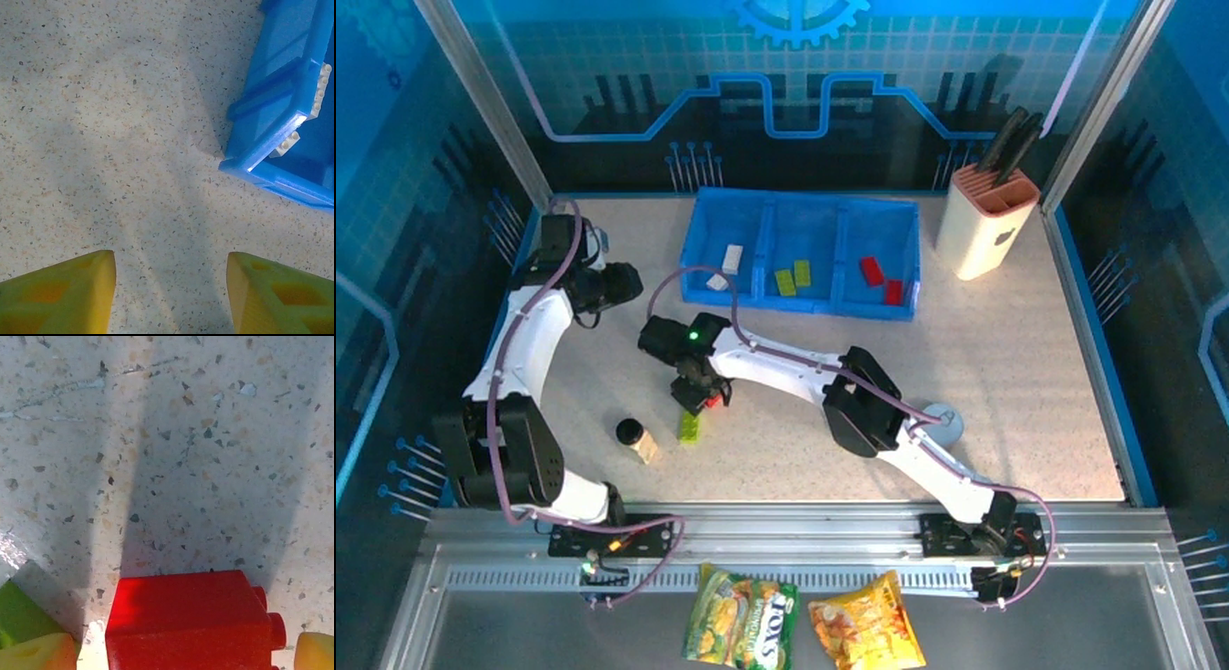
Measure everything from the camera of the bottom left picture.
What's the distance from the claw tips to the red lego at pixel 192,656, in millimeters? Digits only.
11
